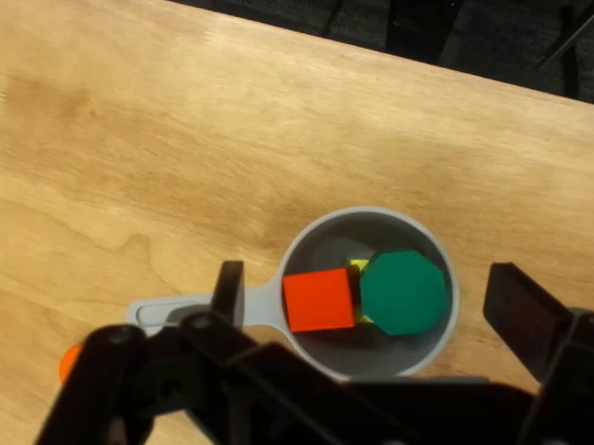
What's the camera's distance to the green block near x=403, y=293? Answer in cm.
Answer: 21.2
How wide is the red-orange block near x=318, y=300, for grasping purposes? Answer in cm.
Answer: 3.2
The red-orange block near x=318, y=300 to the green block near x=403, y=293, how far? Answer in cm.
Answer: 4.0
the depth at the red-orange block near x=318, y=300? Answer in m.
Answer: 0.216
